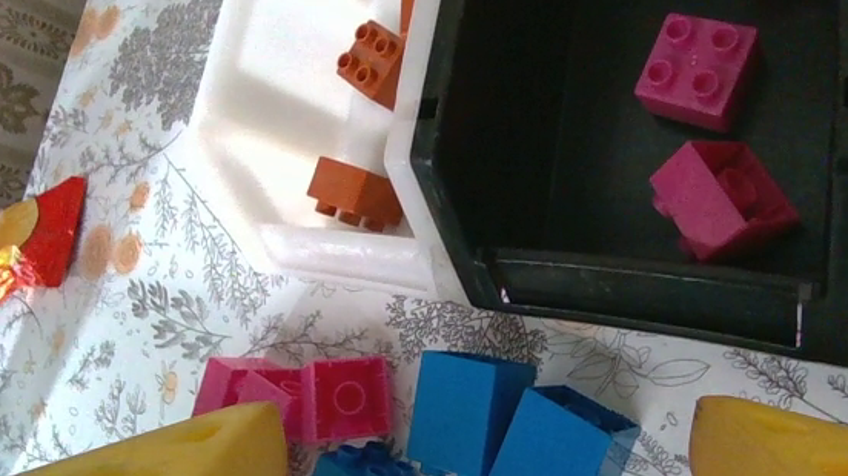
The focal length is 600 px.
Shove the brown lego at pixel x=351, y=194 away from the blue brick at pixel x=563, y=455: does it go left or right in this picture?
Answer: left
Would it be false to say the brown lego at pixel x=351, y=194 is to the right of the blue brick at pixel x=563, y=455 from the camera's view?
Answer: yes
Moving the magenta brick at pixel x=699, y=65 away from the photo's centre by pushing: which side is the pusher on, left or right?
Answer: left
